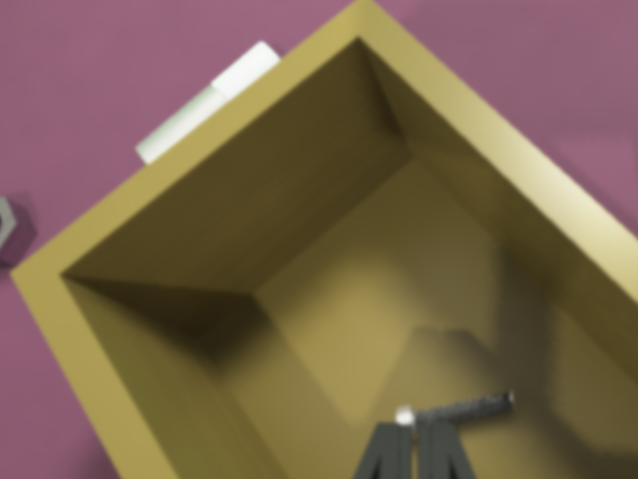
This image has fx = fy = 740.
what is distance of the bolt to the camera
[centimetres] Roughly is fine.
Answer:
18 centimetres.
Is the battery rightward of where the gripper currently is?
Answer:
No.
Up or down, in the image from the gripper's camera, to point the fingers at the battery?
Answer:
Up.
